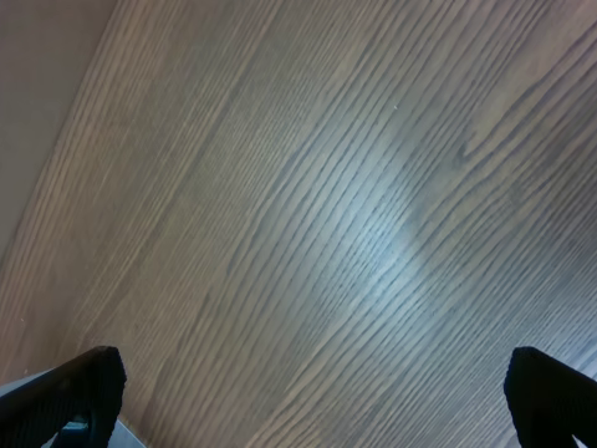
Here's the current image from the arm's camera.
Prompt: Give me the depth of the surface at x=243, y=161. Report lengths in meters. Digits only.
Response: 0.386

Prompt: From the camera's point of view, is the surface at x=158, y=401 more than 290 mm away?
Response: yep

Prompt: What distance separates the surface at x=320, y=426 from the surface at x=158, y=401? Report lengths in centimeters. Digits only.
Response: 18.5

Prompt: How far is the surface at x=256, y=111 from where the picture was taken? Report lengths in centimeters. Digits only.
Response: 37.7

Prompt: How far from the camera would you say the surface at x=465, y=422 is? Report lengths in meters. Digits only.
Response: 0.334

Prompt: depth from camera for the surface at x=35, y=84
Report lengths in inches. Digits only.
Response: 16.0

